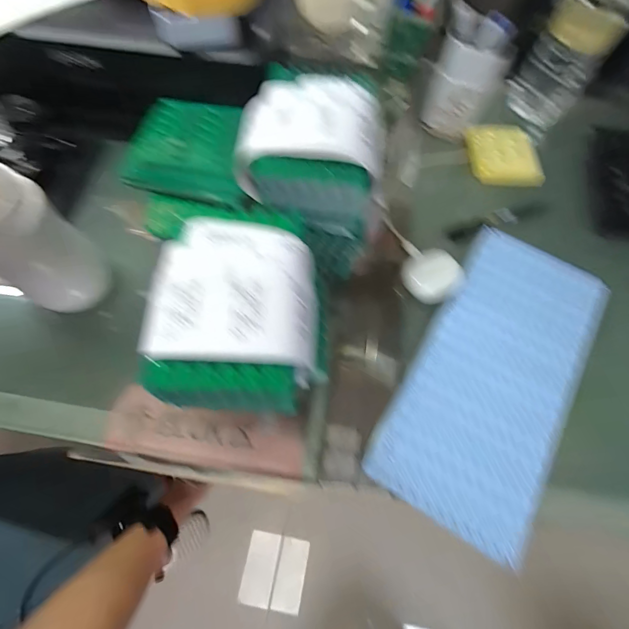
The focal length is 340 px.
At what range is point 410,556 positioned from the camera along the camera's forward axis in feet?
4.160

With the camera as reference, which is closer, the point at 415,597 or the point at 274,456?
the point at 274,456

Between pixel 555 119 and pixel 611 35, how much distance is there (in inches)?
3.96

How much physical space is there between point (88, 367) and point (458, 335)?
0.387 meters

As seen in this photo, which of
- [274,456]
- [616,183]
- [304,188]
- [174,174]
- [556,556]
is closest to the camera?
[304,188]

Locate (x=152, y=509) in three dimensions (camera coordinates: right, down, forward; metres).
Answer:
(-0.213, 0.256, 0.451)

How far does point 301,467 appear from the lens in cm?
30.7

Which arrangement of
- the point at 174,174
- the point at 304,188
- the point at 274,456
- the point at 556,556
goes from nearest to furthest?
the point at 304,188
the point at 274,456
the point at 174,174
the point at 556,556

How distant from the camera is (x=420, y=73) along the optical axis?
412 millimetres

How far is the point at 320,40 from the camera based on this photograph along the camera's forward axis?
0.340m

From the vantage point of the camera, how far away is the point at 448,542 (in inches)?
49.76

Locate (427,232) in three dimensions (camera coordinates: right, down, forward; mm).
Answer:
(133, -96, 403)

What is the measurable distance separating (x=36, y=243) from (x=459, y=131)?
49.2cm

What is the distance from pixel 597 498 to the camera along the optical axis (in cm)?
30.8

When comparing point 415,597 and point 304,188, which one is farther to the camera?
point 415,597

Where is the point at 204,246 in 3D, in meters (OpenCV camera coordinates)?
(-0.073, -0.045, 0.228)

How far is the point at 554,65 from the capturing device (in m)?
0.426

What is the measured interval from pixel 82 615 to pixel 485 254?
0.518 meters

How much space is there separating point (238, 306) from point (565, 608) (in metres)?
1.417

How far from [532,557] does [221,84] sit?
60.53 inches

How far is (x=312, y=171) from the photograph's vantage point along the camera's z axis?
10.56 inches

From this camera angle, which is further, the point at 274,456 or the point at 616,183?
the point at 616,183

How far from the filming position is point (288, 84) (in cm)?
29.3
